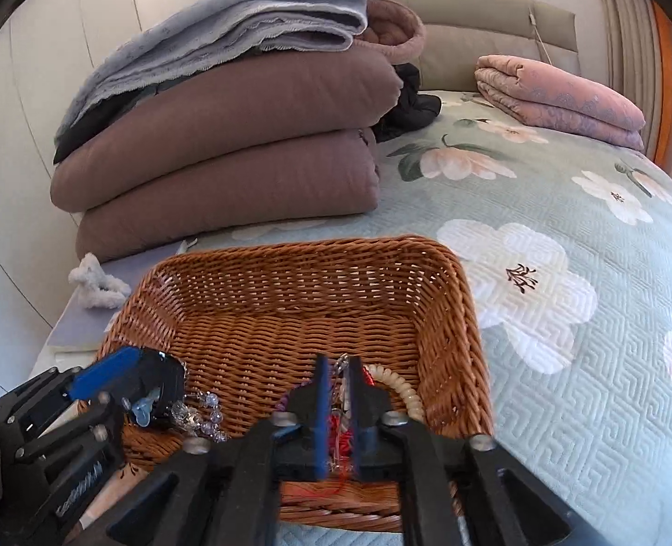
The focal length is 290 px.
The brown wicker basket at (x=293, y=251) and the floral bedspread at (x=571, y=307) sit about 26.4 cm from each other.
Point (x=558, y=248) and point (x=379, y=230) sit about 22.3 cm from each other.
Point (x=334, y=274) and point (x=440, y=253) sit about 8.5 cm from each other.
Point (x=460, y=232) and point (x=158, y=388) sit about 33.1 cm from each other.
The scene depth at point (x=493, y=377) is 17.8 cm.
The camera's distance to the brown wicker basket at (x=293, y=251) comes out to 22.6 cm.
Comparing how far the floral bedspread at (x=571, y=307) and point (x=460, y=232) are from the camera, the farther is point (x=460, y=232).
